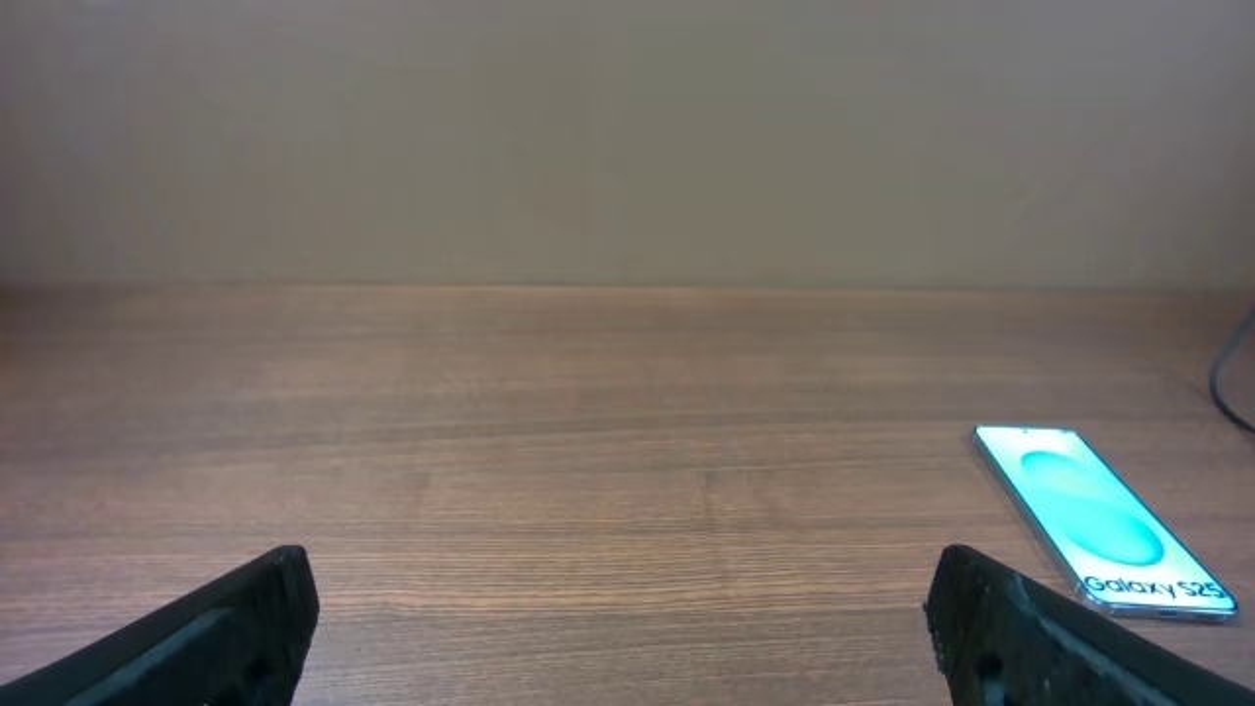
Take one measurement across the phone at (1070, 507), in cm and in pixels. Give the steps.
Real size: about 14.6 cm
Edge pixels: (994, 426), (1174, 616)
Size in the image = sqrt((1174 - 994)^2 + (616 - 426)^2) = 262 px
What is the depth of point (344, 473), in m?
0.377
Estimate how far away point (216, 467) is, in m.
0.377
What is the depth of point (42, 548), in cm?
32.0
